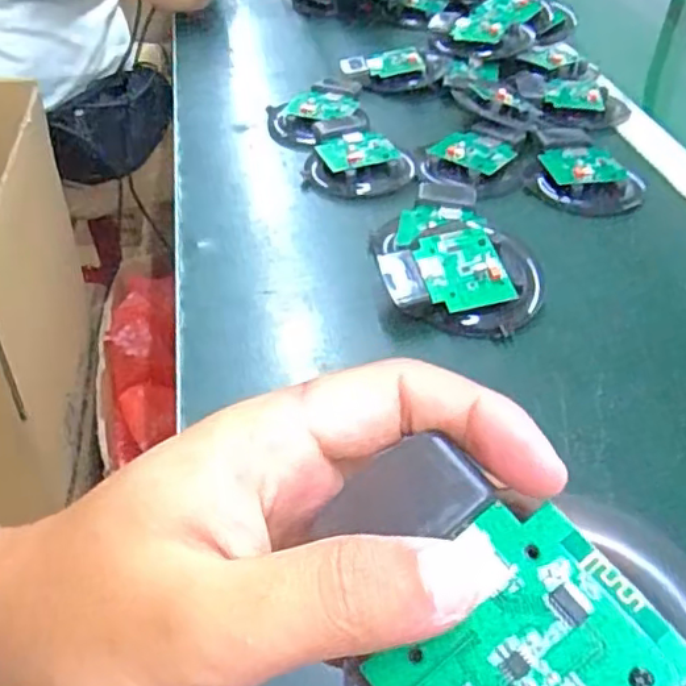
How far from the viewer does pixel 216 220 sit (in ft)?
1.833

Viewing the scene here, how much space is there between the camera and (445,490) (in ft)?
0.601

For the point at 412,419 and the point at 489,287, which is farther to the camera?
the point at 489,287

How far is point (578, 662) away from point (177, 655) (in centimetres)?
8.8

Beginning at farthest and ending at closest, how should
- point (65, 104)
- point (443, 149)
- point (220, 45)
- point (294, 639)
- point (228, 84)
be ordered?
point (65, 104) → point (220, 45) → point (228, 84) → point (443, 149) → point (294, 639)

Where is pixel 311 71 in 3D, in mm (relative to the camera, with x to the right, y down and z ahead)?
(-33, -283, 753)

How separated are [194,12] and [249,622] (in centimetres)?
85.3

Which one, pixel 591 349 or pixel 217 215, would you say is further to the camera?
pixel 217 215

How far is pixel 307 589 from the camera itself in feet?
0.518

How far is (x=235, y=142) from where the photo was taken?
0.652 metres

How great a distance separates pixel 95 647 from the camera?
0.523 ft

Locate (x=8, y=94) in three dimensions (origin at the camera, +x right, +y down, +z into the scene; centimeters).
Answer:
(-38.3, -28.6, 81.9)

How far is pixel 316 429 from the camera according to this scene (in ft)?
0.598

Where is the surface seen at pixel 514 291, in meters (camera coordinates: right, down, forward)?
(0.107, -0.033, 0.464)

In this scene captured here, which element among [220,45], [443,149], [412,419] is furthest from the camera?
[220,45]

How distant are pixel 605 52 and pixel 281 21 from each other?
777 mm

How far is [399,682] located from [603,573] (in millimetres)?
53

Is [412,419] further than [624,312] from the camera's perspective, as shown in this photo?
No

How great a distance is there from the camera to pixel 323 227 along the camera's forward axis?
21.62 inches

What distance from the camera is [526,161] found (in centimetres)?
60.6

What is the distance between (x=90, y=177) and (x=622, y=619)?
985 millimetres

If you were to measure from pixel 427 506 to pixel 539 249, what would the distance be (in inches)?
15.11

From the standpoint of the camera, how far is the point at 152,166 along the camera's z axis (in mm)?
1089
